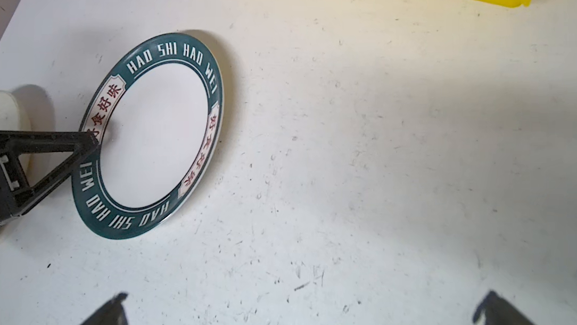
If the plate at pixel [154, 115] had to be moved to sit on the centre marker, should it go left or right?

Right

To slide the plate at pixel [154, 115] away from the centre of the photo, which side of it should you push on, left or right?

Right

